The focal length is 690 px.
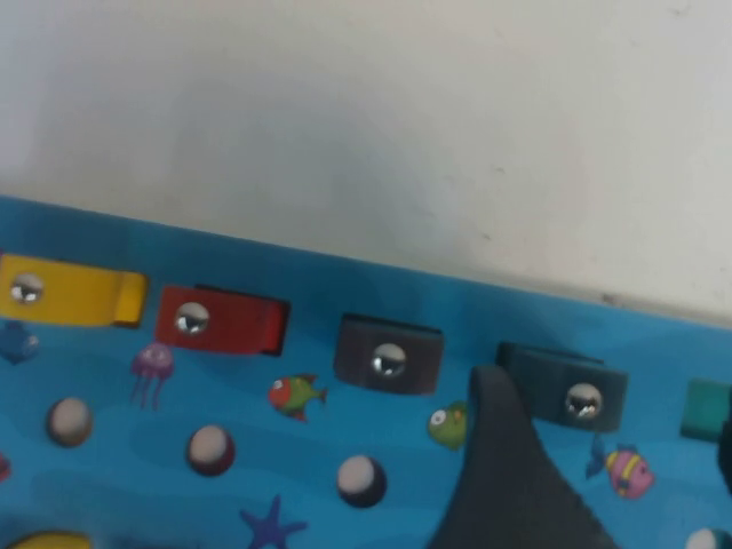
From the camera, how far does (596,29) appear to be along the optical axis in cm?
19.1

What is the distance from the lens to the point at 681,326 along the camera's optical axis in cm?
17.8

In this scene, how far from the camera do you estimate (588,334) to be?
17.8cm

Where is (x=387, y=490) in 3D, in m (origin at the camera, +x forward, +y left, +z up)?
(0.181, -0.008, -0.054)

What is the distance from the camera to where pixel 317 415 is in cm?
18.1

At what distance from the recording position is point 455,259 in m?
0.186

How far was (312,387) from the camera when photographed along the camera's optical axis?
18.1 centimetres

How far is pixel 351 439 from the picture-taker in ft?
0.594

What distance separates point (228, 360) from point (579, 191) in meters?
0.104

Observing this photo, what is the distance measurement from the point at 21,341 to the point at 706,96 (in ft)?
0.638

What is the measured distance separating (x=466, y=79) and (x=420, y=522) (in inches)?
4.67

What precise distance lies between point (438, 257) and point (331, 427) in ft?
0.176

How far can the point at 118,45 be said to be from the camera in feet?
0.644

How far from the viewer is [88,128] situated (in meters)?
0.192

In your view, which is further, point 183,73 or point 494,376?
point 183,73

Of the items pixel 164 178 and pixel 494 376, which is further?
pixel 164 178

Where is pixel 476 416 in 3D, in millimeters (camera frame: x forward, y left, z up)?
(96, -17, -19)

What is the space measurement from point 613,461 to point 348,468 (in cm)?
6.8

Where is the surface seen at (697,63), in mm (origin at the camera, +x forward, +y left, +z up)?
(188, -92, 59)

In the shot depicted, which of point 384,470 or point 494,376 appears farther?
point 384,470

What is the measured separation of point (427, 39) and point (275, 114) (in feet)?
0.155
